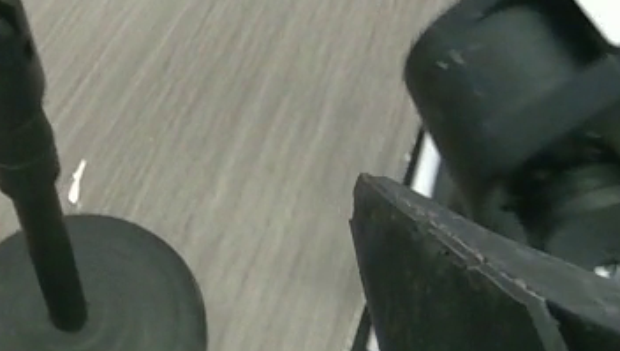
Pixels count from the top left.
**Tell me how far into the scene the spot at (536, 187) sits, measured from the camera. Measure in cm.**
24.8 cm

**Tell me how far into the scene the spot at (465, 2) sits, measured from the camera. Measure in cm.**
26.8 cm

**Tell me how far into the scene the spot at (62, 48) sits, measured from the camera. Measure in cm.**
43.7 cm

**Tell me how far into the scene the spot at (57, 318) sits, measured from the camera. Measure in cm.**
30.4 cm

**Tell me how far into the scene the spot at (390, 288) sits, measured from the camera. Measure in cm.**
13.6 cm

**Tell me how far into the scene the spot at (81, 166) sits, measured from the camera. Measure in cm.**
38.7 cm

